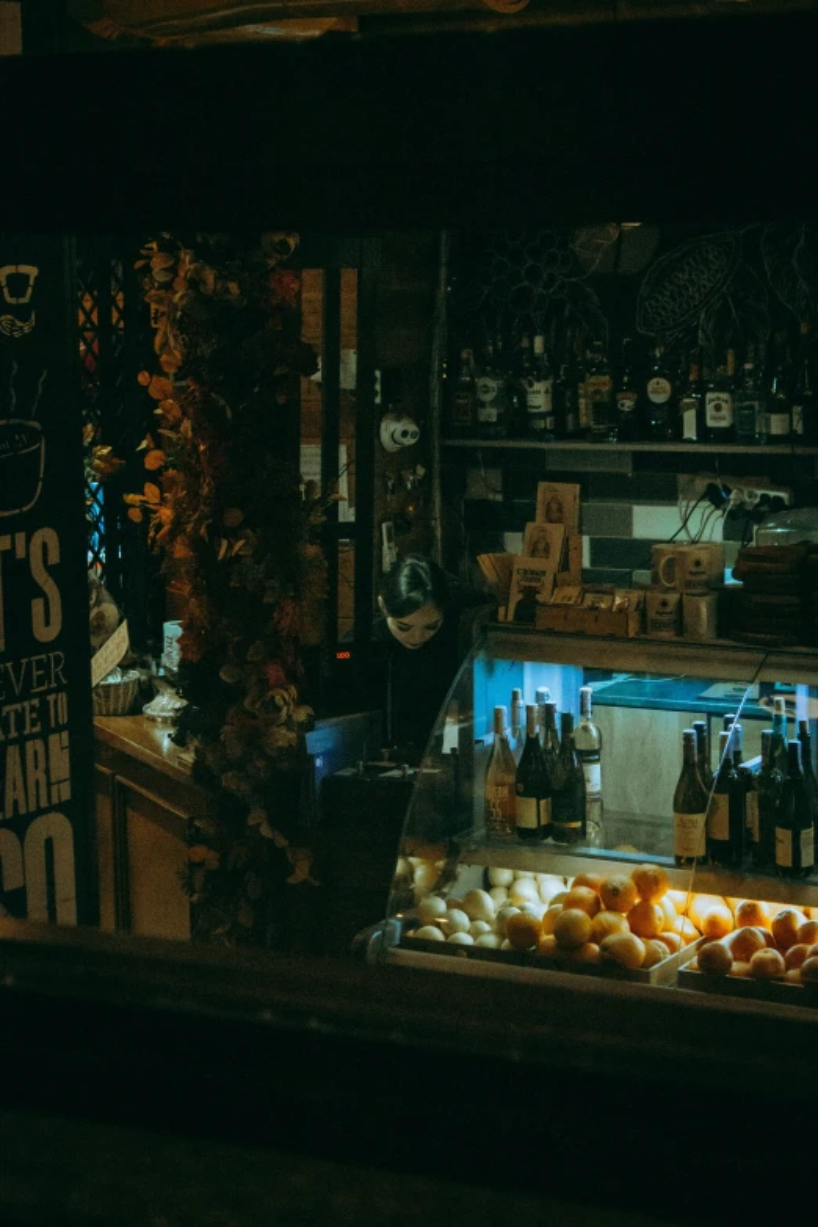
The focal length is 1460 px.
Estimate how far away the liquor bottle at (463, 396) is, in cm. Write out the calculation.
Edges: (464, 348), (464, 434)
Physical span ≈ 33.9 cm
Span in pixels = 434 - 348 = 86 px
Depth = focal length · physical span / span in pixels = 1460 · 33.9 / 86 = 575.5 cm
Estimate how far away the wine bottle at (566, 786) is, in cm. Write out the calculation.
Edges: (569, 712), (569, 842)
Physical span ≈ 32.7 cm
Span in pixels = 842 - 712 = 130 px
Depth = focal length · physical span / span in pixels = 1460 · 32.7 / 130 = 367.2 cm
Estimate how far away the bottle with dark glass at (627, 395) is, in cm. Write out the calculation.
Edges: (627, 337), (627, 442)
Physical span ≈ 38.0 cm
Span in pixels = 442 - 337 = 105 px
Depth = focal length · physical span / span in pixels = 1460 · 38.0 / 105 = 528.4 cm
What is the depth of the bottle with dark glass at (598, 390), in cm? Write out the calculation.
Edges: (596, 340), (602, 441)
Physical span ≈ 36.8 cm
Span in pixels = √((602 - 596)² + (441 - 340)²) = 101 px
Depth = focal length · physical span / span in pixels = 1460 · 36.8 / 101 = 532.0 cm
